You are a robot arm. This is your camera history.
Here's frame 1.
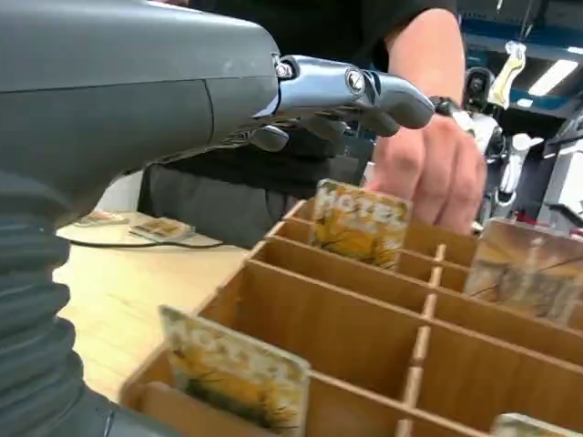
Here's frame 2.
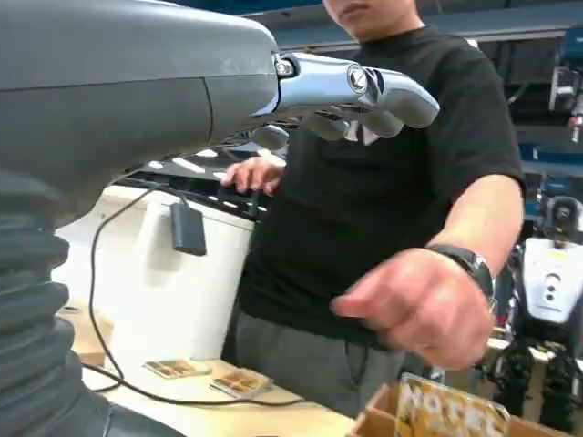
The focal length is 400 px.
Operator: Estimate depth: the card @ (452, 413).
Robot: about 18.0 cm
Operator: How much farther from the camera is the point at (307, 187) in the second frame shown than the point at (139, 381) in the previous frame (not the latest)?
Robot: 49.4 cm
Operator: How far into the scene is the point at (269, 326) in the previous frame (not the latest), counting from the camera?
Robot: about 20.9 cm
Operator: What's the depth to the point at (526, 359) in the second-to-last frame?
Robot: about 16.0 cm
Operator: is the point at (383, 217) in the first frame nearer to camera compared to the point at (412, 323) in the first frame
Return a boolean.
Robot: false
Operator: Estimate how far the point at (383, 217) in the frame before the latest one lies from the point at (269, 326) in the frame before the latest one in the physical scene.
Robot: about 8.3 cm
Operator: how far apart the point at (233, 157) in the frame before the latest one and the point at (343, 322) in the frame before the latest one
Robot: about 44.5 cm
